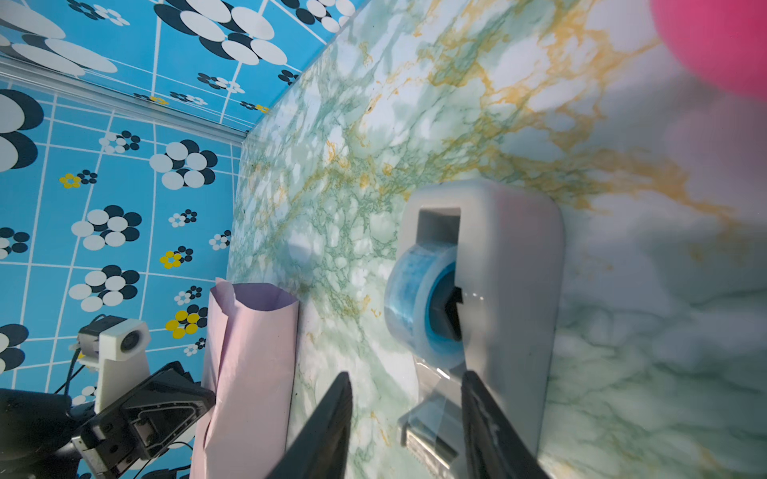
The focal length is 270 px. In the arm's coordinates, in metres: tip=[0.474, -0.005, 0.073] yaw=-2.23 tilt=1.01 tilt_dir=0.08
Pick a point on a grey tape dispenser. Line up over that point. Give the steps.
Grey tape dispenser: pixel (505, 270)
Going straight down, the gripper lands at: (451, 369)
Error right in the picture ≈ 0.032 m
Error up in the picture ≈ 0.037 m
Picture right, in the arm's axes = (cos(yaw), sin(yaw)) = (cos(-2.23), sin(-2.23)) = (-0.612, -0.790)
Picture up, in the arm's axes = (-sin(yaw), cos(yaw)) = (0.790, -0.612)
Move = error right × picture right + error up × picture up = 0.032 × (-0.612, -0.790) + 0.037 × (0.790, -0.612) = (0.010, -0.048) m
Target = tip + move = (0.474, -0.005) + (0.010, -0.048) = (0.484, -0.053) m
Distance to move = √(0.010² + (-0.048)²) = 0.049 m
Lined up to begin with (within 0.02 m)? 0.049 ≥ 0.02, so no
